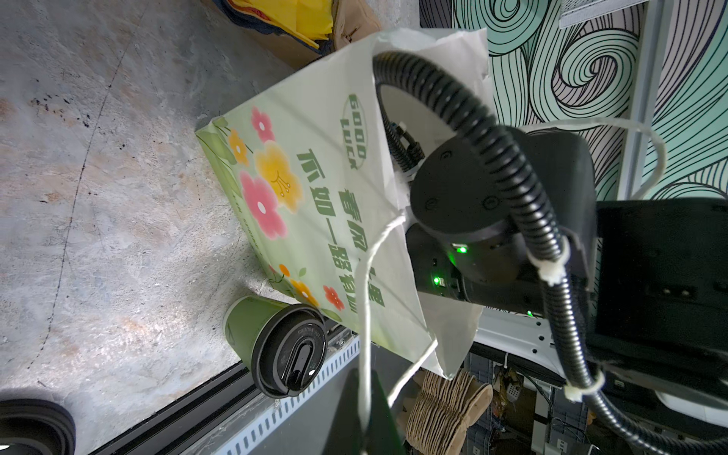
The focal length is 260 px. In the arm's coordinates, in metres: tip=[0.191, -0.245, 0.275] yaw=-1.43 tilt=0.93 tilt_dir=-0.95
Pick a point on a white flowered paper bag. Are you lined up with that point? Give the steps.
White flowered paper bag: pixel (315, 177)
Going straight down, the gripper lands at: (163, 269)
Gap right in the picture: about 0.035 m
Gap up in the picture: about 0.076 m
Picture right, in the arm's axes = (cos(yaw), sin(yaw)) = (cos(-1.43), sin(-1.43)) = (0.140, -0.990)
Picture up, in the arm's axes = (-sin(yaw), cos(yaw)) = (0.990, 0.140)
Move = gap right * picture right + gap up * picture up = 0.035 * (0.140, -0.990) + 0.076 * (0.990, 0.140) = (0.080, -0.024) m
New position = tip + move = (0.191, -0.245) + (0.080, -0.024) = (0.271, -0.269) m
Distance to move = sqrt(0.080^2 + (-0.024)^2) = 0.084 m
Lined up (within 0.02 m)? 0.084 >= 0.02, so no
